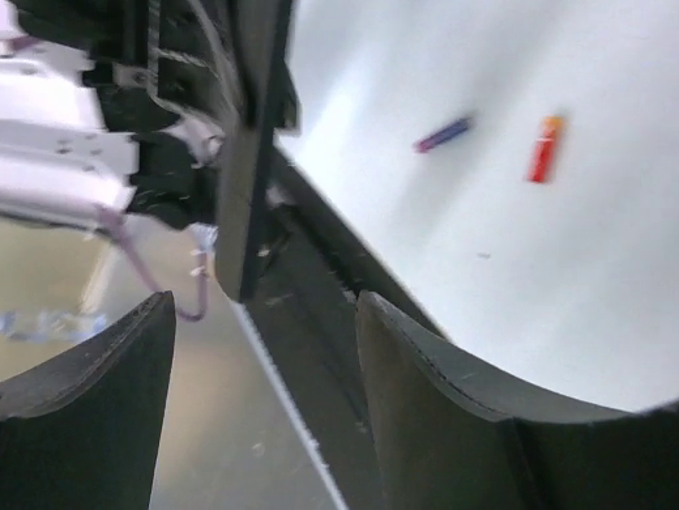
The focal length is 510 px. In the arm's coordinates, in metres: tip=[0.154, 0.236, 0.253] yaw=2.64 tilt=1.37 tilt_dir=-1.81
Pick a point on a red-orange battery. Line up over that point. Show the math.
Red-orange battery: at (552, 127)
Spot straight below the gripper: (599, 360)
Offset right in the image ≈ 0.008 m, after correcting for the viewing angle (in raw pixels, the point is left of the landing spot)
Offset up in the image ≈ 0.145 m
Image right, in the arm's axes = (cos(yaw), sin(yaw)) = (cos(2.64), sin(2.64)) = (-0.877, 0.481)
Image up, in the arm's axes = (-sin(yaw), cos(yaw)) = (-0.481, -0.877)
Move = offset right × image right + offset up × image up = 0.008 × (-0.877, 0.481) + 0.145 × (-0.481, -0.877) = (-0.077, -0.123) m
Target = tip + move = (0.154, 0.236) + (-0.077, -0.123) = (0.077, 0.113) m
Length of the move = √((-0.077)² + (-0.123)²) = 0.145 m
Lined up before the move (within 0.02 m)? 0.145 ≥ 0.02, so no
